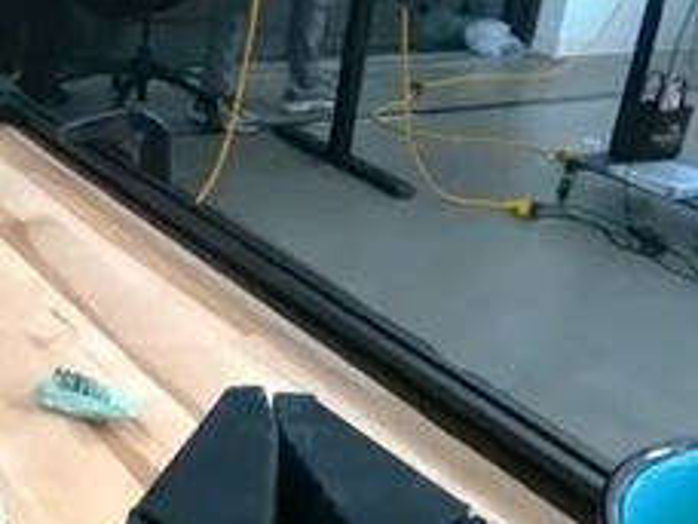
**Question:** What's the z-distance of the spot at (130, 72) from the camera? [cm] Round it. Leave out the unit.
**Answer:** 323

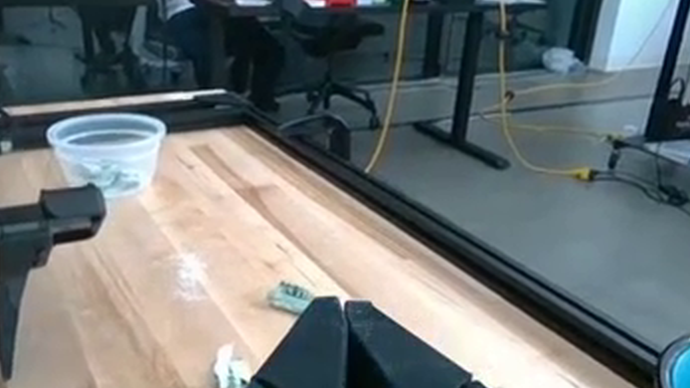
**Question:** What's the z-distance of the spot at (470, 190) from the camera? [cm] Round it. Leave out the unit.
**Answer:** 302

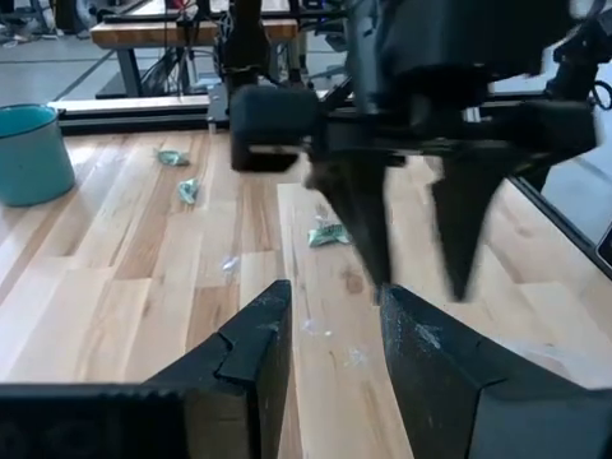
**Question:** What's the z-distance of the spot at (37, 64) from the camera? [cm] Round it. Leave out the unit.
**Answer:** 413

